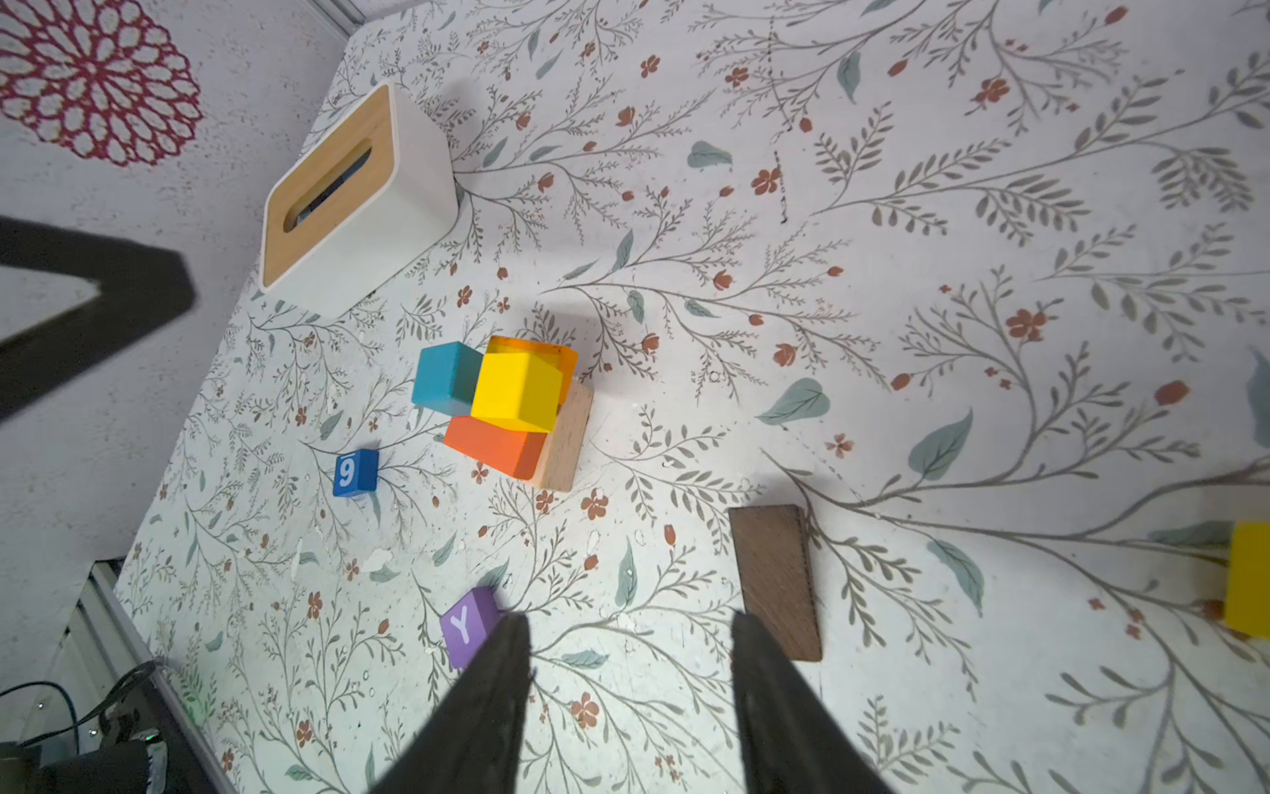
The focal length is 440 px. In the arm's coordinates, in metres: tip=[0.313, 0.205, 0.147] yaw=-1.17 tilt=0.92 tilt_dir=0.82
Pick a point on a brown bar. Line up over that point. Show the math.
Brown bar: pixel (776, 584)
Going straight down, the gripper lands at: (754, 595)
Gap right in the picture: about 0.010 m
Gap up in the picture: about 0.005 m
Picture right, in the arm's axes = (cos(yaw), sin(yaw)) = (cos(-1.17), sin(-1.17)) = (0.390, -0.921)
Picture up, in the arm's axes = (-sin(yaw), cos(yaw)) = (0.921, 0.390)
Move = gap right * picture right + gap up * picture up = 0.010 * (0.390, -0.921) + 0.005 * (0.921, 0.390) = (0.009, -0.007) m
Goal = tip + move = (0.313, 0.205) + (0.009, -0.007) = (0.322, 0.198) m
Length of the move = sqrt(0.009^2 + (-0.007)^2) = 0.011 m
Lined up before the move (within 0.02 m)? 0.011 < 0.02, so yes
